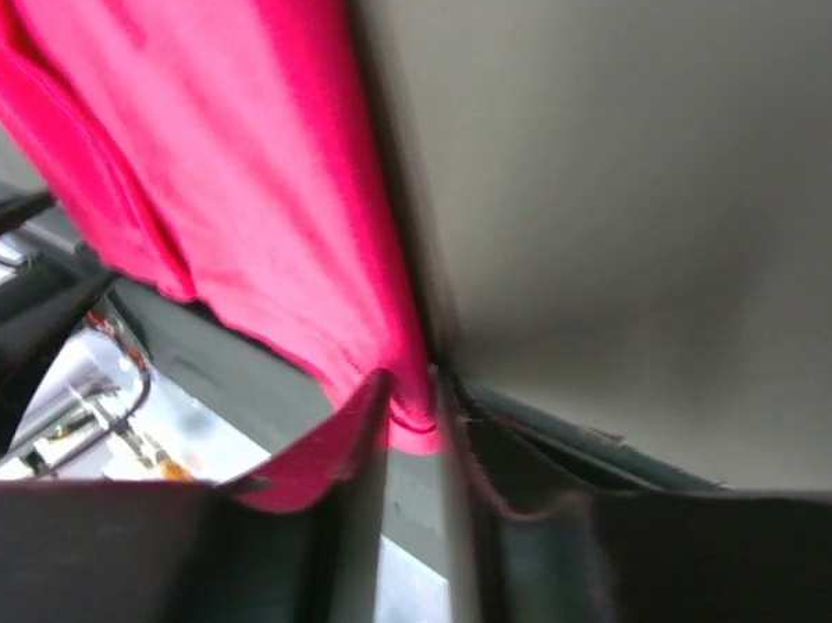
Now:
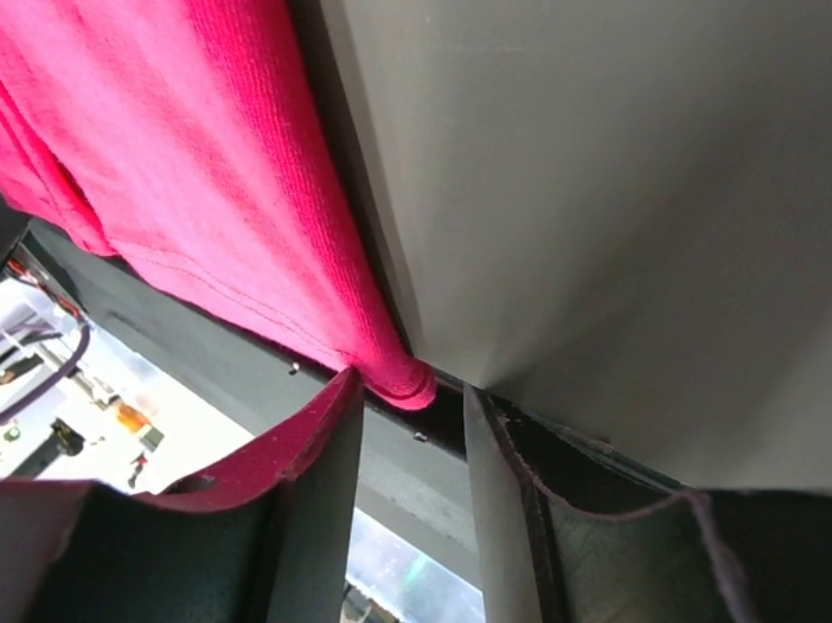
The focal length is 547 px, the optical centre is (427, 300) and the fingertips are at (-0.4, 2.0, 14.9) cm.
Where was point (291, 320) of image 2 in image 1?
[345, 346]
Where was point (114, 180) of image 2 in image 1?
[206, 228]
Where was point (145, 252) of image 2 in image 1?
[225, 290]
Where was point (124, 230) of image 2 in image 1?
[209, 271]
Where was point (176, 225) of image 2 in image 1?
[254, 266]
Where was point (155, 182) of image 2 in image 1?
[242, 229]
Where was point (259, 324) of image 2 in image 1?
[316, 354]
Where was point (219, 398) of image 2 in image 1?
[268, 437]
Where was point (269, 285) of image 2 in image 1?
[330, 314]
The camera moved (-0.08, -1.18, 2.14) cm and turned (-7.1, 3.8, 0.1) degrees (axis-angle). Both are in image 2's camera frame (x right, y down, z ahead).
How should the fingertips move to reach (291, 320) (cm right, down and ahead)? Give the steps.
In image 1: (345, 346)
Lens distortion: small
Without the rotation = (345, 346) rotated by (7.1, -3.8, -0.1) degrees = (308, 278)
Disparity in y = 278 - 320 = -42 px
Pixels from centre = 278 - 300 = -22 px
Depth = (focal length · move down - pixels from centre · move ahead) / disparity = (547 · (-1.18) - (-22) · 2.14) / (-42) = (-645.46 - (-47.08)) / (-42) = -598.38 / (-42) = 14.2 cm
Right of the camera = (x - centre x) · depth / focal length = (291 - 427) · 14.2 / 547 = -3.5 cm
Down from the camera = (y - centre y) · depth / focal length = (320 - 300) · 14.2 / 547 = 0.5 cm
Offset = (right, down, depth) - fingertips = (-3.5, 0.5, 14.2) - (-0.4, 2.0, 14.9) = (-3.1, -1.5, -0.7) cm
Between the fingers? maybe
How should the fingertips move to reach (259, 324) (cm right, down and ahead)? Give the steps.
In image 1: (316, 354)
Lens distortion: small
Without the rotation = (316, 354) rotated by (7.1, -3.8, -0.1) degrees = (278, 287)
Disparity in y = 287 - 324 = -37 px
Pixels from centre = 287 - 300 = -13 px
Depth = (focal length · move down - pixels from centre · move ahead) / disparity = (547 · (-1.18) - (-13) · 2.14) / (-37) = (-645.46 - (-27.82)) / (-37) = -617.64 / (-37) = 16.7 cm
Right of the camera = (x - centre x) · depth / focal length = (259 - 427) · 16.7 / 547 = -5.1 cm
Down from the camera = (y - centre y) · depth / focal length = (324 - 300) · 16.7 / 547 = 0.7 cm
Offset = (right, down, depth) - fingertips = (-5.1, 0.7, 16.7) - (-0.4, 2.0, 14.9) = (-4.7, -1.3, 1.8) cm
Between the fingers? no
